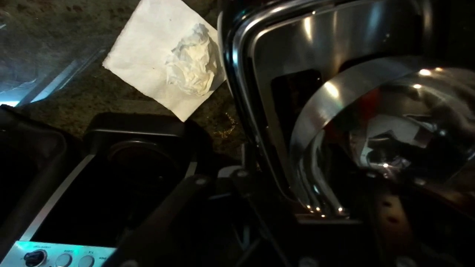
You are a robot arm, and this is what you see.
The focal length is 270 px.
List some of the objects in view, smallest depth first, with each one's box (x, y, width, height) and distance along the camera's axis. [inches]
- metal bowl: [289, 57, 186, 161], 7.0 in
- crumpled white tissue: [166, 23, 51, 73], 14.4 in
- white paper napkin: [103, 0, 122, 121], 15.3 in
- black silver appliance: [0, 113, 212, 154], 19.1 in

